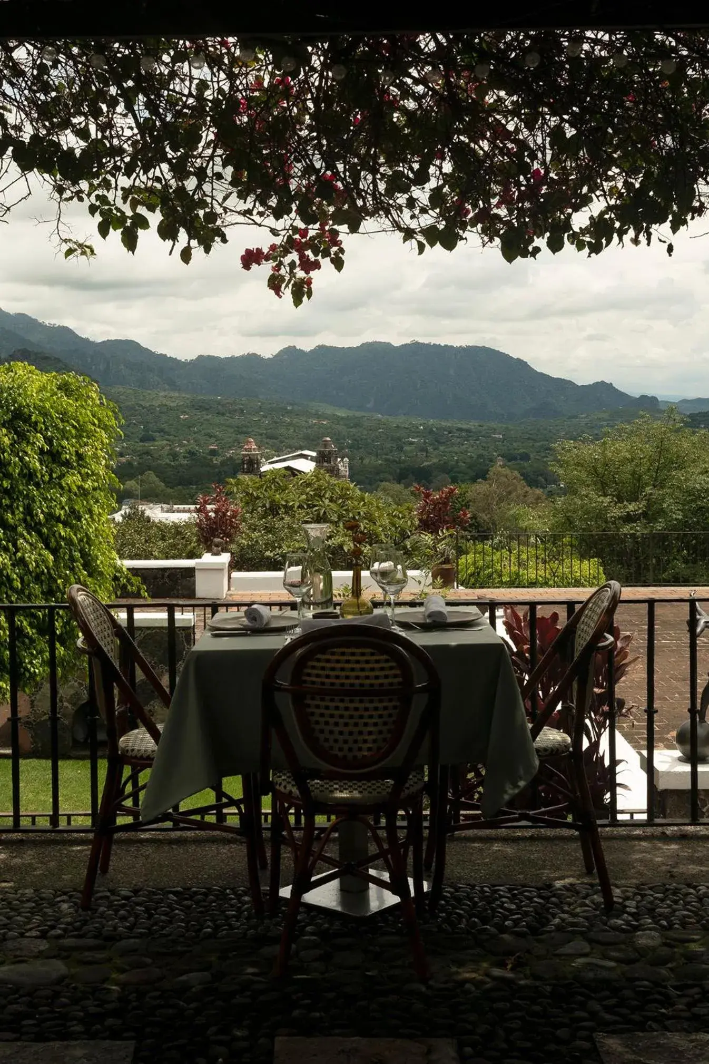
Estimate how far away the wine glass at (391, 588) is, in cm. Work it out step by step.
Edge pixels: (379, 544), (395, 625)
Actual size ≈ 25.9 cm
Size in the image = √((395 − 379)² + (625 − 544)²) = 83 px
Focal length ≈ 1020 px
Depth = focal length × actual size ÷ size in the image = 1020 × 25.9 ÷ 83 = 318.3 cm
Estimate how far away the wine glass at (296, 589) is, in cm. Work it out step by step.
Edge pixels: (296, 553), (296, 634)
Actual size ≈ 25.6 cm
Size in the image = 634 − 553 = 81 px
Depth = focal length × actual size ÷ size in the image = 1020 × 25.6 ÷ 81 = 322.4 cm
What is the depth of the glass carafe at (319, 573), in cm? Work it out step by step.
Edge pixels: (315, 523), (322, 610)
Actual size ≈ 27.4 cm
Size in the image = √((322 − 315)² + (610 − 523)²) = 87 px
Depth = focal length × actual size ÷ size in the image = 1020 × 27.4 ÷ 87 = 321.2 cm
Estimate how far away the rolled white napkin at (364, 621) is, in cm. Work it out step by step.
Edge pixels: (300, 623), (390, 620)
Actual size ≈ 26.3 cm
Size in the image = √((390 − 300)² + (623 − 620)²) = 90 px
Depth = focal length × actual size ÷ size in the image = 1020 × 26.3 ÷ 90 = 298.1 cm
